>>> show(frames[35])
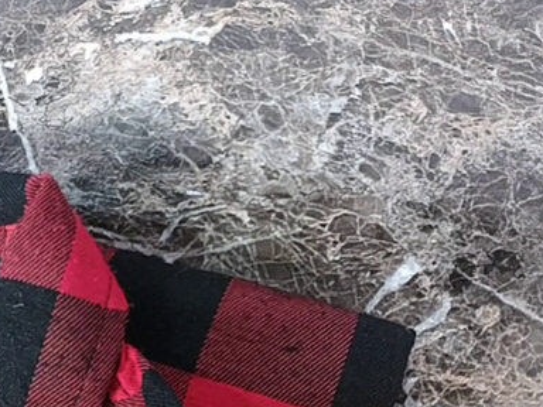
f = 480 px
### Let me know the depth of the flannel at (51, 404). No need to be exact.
Roughly 0.11 m from the viewpoint.

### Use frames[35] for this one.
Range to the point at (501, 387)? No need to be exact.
The point at (501, 387) sits about 0.14 m away.

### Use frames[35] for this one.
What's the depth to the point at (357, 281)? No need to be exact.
The depth is 0.15 m.

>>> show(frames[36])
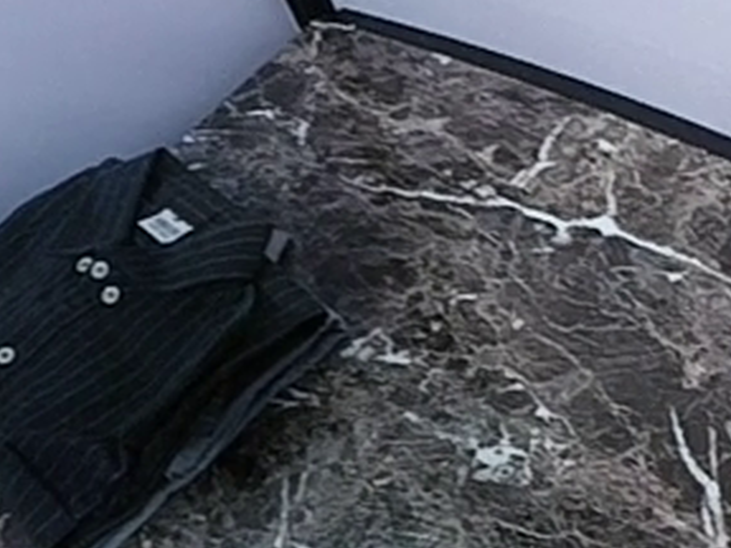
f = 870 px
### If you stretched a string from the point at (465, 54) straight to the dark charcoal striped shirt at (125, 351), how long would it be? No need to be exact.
That's roughly 0.35 m.

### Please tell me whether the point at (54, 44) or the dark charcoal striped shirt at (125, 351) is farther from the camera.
The point at (54, 44), by depth.

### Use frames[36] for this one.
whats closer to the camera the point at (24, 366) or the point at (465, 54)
It looks like the point at (24, 366) is nearer.

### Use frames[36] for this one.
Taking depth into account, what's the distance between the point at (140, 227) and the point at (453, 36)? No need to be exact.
Somewhere around 0.31 m.

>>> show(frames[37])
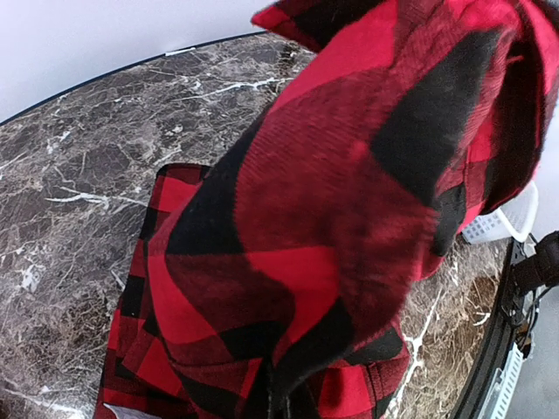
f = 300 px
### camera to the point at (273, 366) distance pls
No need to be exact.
About 0.08 m from the camera.

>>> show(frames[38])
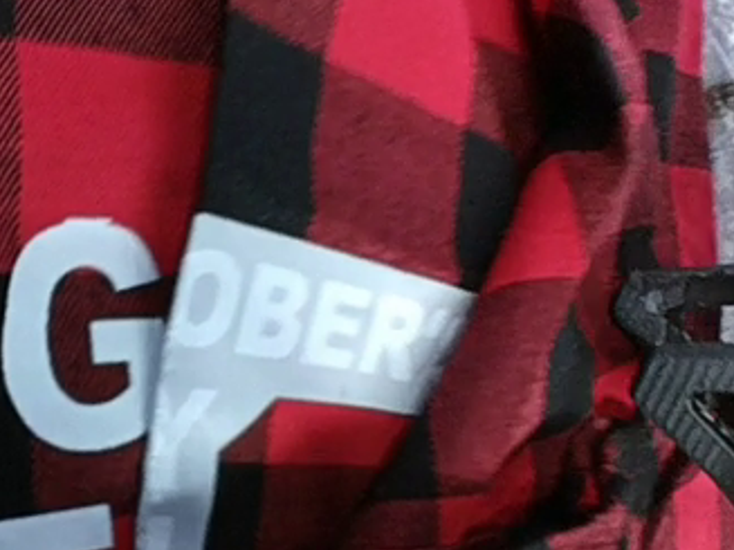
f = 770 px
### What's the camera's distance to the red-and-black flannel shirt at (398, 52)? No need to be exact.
Estimated at 0.15 m.

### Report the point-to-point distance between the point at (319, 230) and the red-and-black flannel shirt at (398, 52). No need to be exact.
I'd say 0.04 m.

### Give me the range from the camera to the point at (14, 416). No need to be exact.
0.10 m.

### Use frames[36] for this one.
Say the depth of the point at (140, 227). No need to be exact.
Maybe 0.55 m.

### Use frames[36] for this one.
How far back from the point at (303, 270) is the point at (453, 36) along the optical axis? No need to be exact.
Looks like 0.13 m.

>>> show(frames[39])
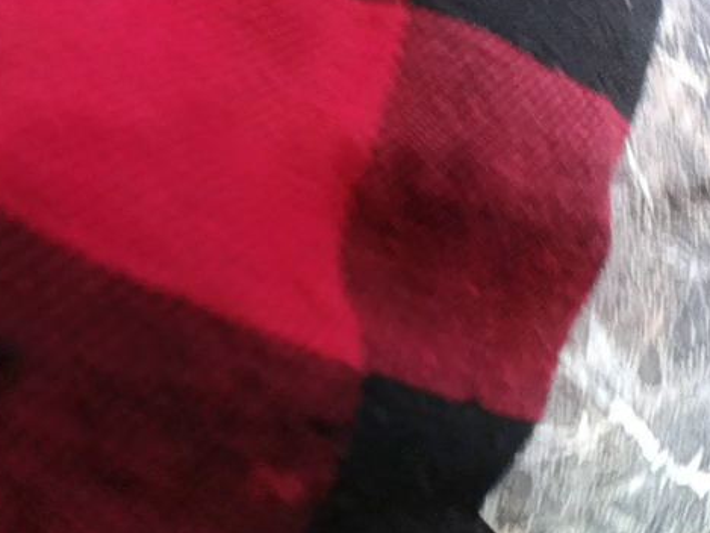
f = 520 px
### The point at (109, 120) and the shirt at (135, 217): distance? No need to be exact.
Estimated: 0.02 m.

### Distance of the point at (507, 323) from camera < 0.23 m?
Yes

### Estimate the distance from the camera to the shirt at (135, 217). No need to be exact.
Around 0.10 m.

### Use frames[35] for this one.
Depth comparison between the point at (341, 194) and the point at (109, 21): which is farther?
The point at (109, 21), by depth.

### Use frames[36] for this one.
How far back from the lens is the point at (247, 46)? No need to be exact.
Its depth is about 0.78 m.

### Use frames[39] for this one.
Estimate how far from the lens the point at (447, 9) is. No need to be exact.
It's about 0.14 m away.

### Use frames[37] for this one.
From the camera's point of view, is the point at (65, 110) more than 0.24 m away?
Yes

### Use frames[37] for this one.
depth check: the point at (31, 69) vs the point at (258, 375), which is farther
The point at (31, 69) is further.

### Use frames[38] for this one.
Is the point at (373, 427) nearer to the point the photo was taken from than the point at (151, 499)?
No

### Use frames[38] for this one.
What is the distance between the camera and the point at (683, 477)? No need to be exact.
Around 0.22 m.

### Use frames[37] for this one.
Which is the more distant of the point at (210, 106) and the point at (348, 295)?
Looks like the point at (210, 106).

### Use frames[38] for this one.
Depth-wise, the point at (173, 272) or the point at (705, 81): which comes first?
It looks like the point at (173, 272) is nearer.

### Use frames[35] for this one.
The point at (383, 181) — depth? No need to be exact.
Around 0.16 m.

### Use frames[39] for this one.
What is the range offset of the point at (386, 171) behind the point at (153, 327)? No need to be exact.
I'd say 0.03 m.

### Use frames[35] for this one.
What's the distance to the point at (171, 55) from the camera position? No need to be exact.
Estimated at 0.18 m.

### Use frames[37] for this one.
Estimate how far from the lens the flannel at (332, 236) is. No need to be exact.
Looks like 0.06 m.

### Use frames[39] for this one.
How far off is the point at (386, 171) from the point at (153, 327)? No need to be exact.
My estimate is 0.07 m.

